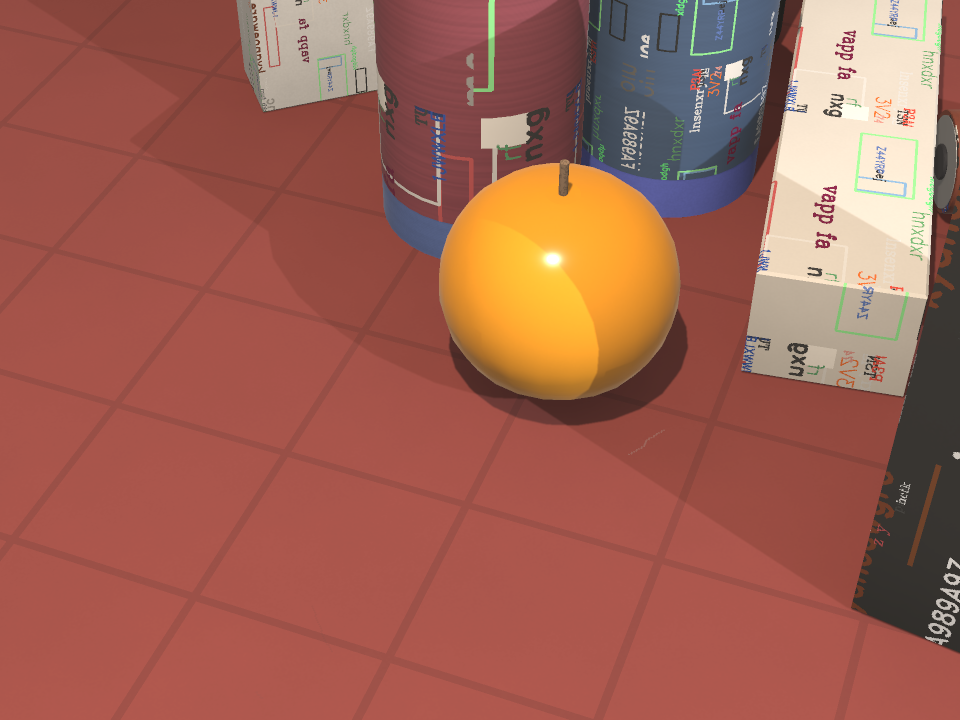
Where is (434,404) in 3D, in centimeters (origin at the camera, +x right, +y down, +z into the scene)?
(-1.3, 1.3, 45.5)

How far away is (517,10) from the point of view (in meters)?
0.440

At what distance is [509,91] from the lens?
45.7 cm

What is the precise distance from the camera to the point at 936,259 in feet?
1.648

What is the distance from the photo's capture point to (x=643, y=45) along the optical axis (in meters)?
0.476

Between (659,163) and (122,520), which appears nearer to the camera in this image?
(122,520)

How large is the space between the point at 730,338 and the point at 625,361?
59 millimetres

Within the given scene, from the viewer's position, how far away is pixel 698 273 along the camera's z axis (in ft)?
1.631

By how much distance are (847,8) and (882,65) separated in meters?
0.035

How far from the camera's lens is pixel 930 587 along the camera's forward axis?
15.10 inches

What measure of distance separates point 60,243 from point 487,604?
19.6 cm

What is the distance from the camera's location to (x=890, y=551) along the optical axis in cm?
38.3

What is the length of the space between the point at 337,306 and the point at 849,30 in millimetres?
193

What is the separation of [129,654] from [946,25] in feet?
1.272

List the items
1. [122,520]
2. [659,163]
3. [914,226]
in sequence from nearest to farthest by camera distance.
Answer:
[122,520], [914,226], [659,163]

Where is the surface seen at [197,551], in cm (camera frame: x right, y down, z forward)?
(-7.3, 5.0, 41.6)

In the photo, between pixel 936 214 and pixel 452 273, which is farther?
pixel 936 214

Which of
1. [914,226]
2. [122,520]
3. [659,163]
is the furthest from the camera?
[659,163]

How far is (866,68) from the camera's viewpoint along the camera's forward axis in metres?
0.511

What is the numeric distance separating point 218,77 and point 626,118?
162 millimetres

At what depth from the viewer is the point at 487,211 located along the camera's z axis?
42.8 cm

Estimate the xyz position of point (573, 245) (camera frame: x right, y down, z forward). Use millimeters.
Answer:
(24, -30, 416)
